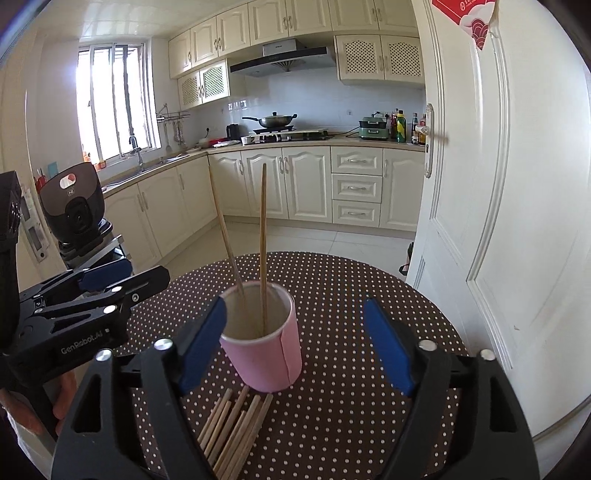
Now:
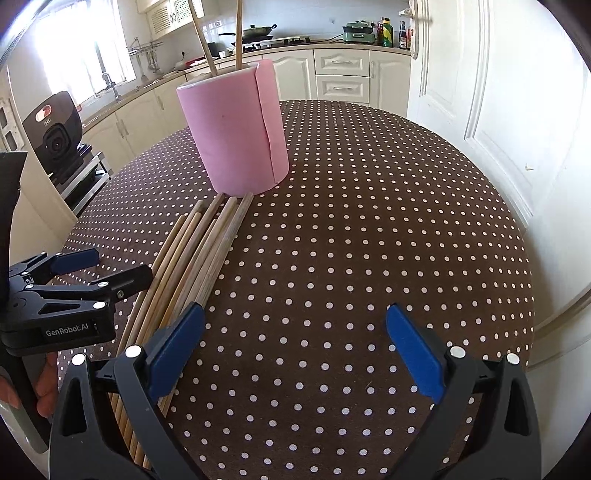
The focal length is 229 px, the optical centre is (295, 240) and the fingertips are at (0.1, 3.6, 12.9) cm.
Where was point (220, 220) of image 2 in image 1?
[249, 415]
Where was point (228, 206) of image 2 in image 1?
[255, 404]
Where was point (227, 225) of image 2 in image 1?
[254, 419]
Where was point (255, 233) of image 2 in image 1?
[274, 427]
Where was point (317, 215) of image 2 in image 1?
[319, 419]
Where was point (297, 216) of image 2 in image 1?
[305, 418]
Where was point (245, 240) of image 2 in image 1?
[267, 432]
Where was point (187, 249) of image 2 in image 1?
[224, 431]
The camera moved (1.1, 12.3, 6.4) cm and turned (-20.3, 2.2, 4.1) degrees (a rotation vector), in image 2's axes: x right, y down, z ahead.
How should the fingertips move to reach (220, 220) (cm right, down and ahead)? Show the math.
In image 1: (249, 415)
Lens distortion: too large to triangulate
Depth by eye ≈ 16.5 cm
Right of the camera ≈ -5.6 cm
Down from the camera ≈ -1.5 cm
From the fingertips = (right, down, depth) - fingertips = (-5.6, -1.5, 16.5) - (0.1, 3.6, 12.9) = (-5.7, -5.1, 3.6) cm
Between the fingers? no
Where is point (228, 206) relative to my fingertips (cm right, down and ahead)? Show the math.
In image 1: (255, 404)
Lens distortion: too large to triangulate
Depth by eye ≈ 17.4 cm
Right of the camera ≈ -5.2 cm
Down from the camera ≈ -2.7 cm
From the fingertips = (right, down, depth) - fingertips = (-5.2, -2.7, 17.4) - (0.1, 3.6, 12.9) = (-5.3, -6.3, 4.5) cm
Between the fingers? no
